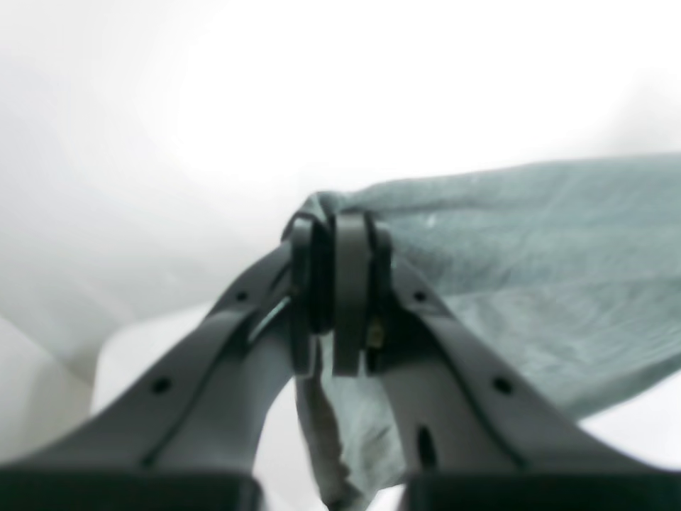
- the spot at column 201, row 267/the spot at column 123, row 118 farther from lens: the spot at column 201, row 267
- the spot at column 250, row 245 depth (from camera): 69.5 cm
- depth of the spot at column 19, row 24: 42.8 cm
